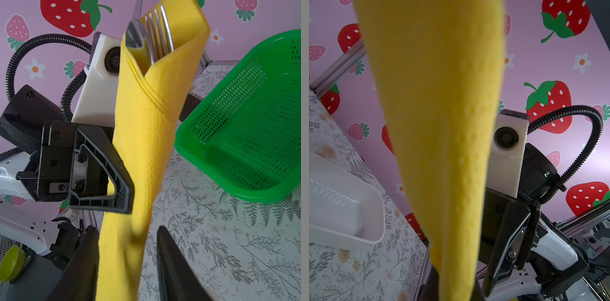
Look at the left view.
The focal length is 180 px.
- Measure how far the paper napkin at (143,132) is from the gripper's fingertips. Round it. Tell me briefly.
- The gap is 5 centimeters.
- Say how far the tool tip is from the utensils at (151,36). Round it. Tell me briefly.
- 10 centimeters, roughly.
